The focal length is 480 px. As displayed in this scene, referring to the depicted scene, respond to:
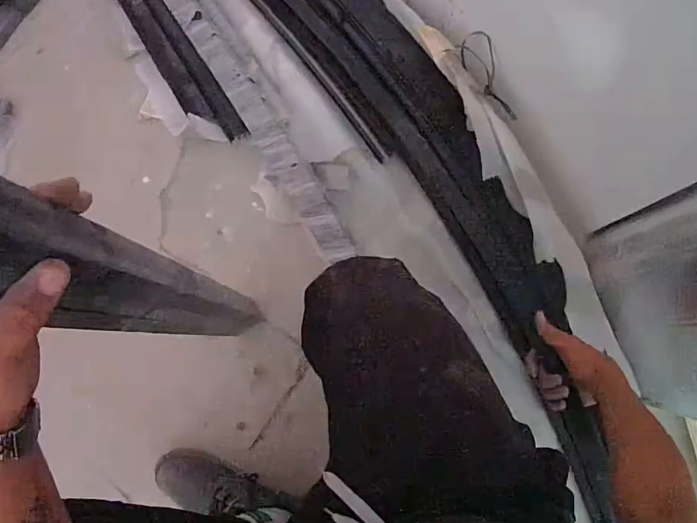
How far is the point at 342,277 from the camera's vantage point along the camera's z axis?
2.010 feet

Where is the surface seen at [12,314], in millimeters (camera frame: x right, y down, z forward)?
(-156, 23, 183)

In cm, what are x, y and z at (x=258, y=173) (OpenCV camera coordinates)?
(-15.0, -15.0, 79.6)

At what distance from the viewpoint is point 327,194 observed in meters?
0.776

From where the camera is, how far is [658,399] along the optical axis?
656 mm

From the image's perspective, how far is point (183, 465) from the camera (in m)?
0.685

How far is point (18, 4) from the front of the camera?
0.850 metres

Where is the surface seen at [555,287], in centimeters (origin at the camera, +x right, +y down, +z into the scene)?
(32.4, 3.4, 69.4)

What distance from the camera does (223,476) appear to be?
2.231 ft

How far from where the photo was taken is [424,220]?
788 millimetres

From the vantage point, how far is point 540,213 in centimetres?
70.9

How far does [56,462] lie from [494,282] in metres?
0.840

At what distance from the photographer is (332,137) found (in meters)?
0.789

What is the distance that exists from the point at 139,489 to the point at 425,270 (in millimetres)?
619
